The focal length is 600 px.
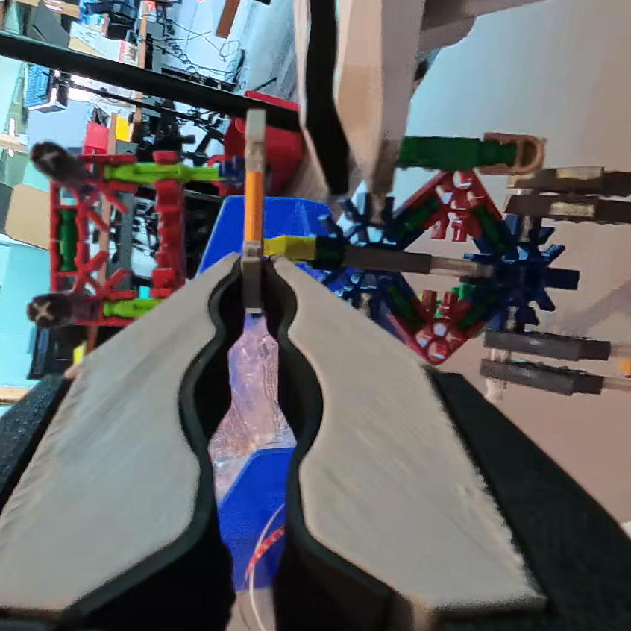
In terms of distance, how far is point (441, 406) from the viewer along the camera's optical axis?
0.091m

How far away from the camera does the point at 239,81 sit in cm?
395.8

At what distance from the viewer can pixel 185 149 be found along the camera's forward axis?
12.460 ft

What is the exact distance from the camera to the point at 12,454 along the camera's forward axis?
0.253 ft

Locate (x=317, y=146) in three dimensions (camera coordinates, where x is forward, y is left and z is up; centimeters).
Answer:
(19.3, 0.1, 5.3)

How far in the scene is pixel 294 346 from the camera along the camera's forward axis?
0.102 meters

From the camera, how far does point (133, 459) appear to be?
0.078 m

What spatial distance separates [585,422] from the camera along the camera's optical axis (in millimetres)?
255

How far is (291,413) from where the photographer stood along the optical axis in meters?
0.107

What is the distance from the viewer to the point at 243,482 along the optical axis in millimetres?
339
